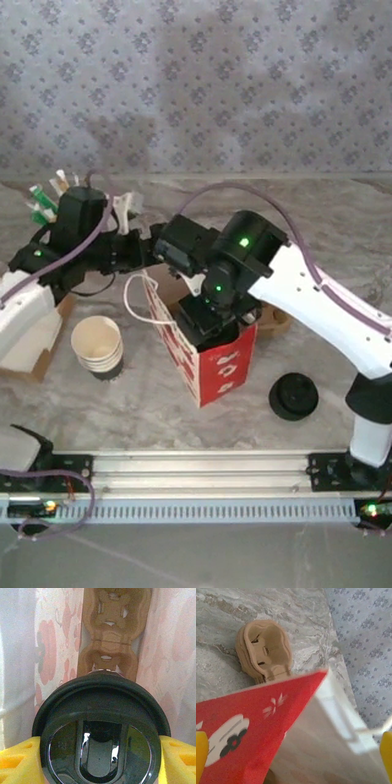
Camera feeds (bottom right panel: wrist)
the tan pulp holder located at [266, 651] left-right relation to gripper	left
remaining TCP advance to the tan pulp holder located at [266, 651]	12.0 inches
